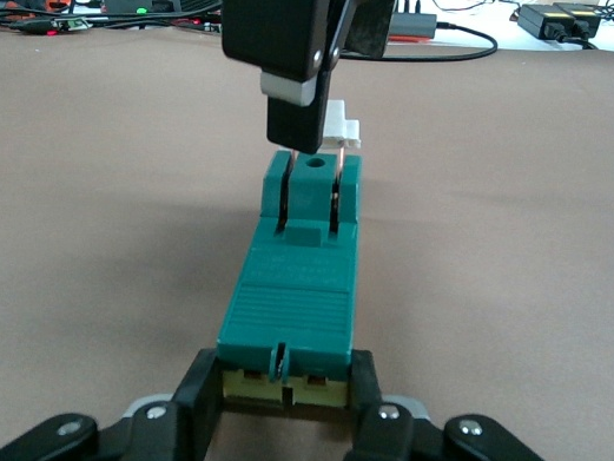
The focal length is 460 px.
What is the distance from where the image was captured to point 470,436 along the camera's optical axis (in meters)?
0.104

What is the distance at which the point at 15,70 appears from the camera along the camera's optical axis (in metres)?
0.476

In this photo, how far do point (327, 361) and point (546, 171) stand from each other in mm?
231

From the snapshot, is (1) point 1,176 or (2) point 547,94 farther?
(2) point 547,94

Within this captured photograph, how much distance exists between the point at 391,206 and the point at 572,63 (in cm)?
39.2

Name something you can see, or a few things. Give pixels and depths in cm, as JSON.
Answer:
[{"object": "green load switch", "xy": [291, 297], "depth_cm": 16.0}]

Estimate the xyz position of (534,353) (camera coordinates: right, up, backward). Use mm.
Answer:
(89, -48, -176)

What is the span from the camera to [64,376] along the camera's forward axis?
0.558 ft

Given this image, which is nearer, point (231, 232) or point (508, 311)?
point (508, 311)

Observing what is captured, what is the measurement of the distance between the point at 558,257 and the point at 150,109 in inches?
12.84

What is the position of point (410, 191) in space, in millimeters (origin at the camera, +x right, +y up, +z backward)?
(63, 24, -276)

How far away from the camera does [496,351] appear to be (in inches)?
6.96

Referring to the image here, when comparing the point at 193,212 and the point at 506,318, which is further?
the point at 193,212

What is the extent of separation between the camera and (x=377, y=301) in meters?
0.201

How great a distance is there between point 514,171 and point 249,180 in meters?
0.174

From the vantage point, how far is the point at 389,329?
0.614ft

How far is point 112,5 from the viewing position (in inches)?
26.64

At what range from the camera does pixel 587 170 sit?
11.73 inches
